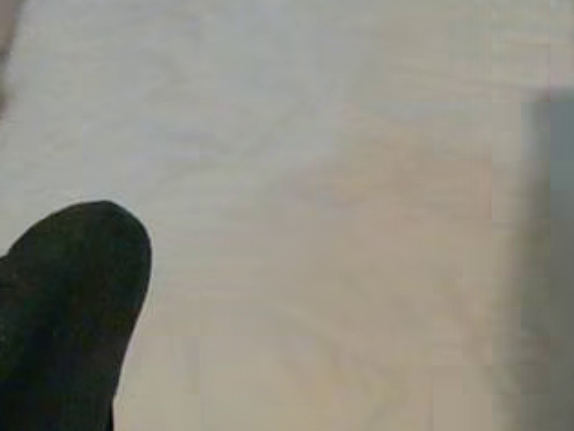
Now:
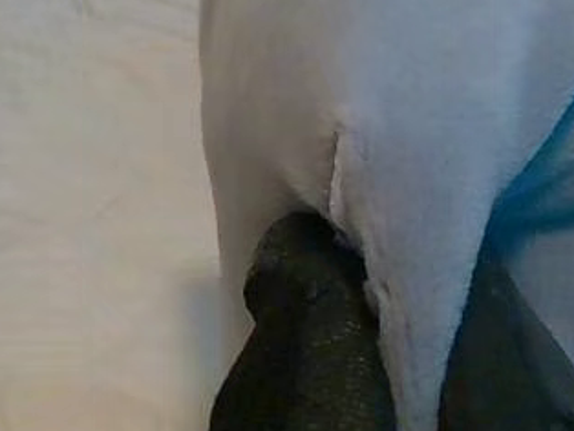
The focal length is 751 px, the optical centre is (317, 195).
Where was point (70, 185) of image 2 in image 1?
[248, 110]
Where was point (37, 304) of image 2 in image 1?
[220, 229]
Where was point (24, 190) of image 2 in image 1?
[204, 117]
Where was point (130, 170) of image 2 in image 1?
[307, 93]
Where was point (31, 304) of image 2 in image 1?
[215, 229]
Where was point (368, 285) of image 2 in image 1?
moved
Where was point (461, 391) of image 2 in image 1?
on the gripper
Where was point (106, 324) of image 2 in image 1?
[288, 250]
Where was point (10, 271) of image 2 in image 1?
[193, 197]
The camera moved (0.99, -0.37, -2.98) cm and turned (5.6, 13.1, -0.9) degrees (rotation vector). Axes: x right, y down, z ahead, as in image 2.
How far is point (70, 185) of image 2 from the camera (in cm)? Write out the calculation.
Match in image 1: (248, 110)
Lens distortion: small
Corrected for the turn = (248, 110) rotated by (-5.6, -13.1, 0.9) degrees = (70, 179)
Disparity in y = 179 - 185 = -6 px, too small to triangulate
Depth by eye: about 56.6 cm
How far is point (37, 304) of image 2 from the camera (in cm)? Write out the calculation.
Match in image 1: (220, 229)
Lens distortion: small
Corrected for the turn = (220, 229) rotated by (-5.6, -13.1, 0.9) degrees = (34, 305)
Disparity in x = 34 - 37 = -3 px, too small to triangulate
Depth by eye: about 45.3 cm
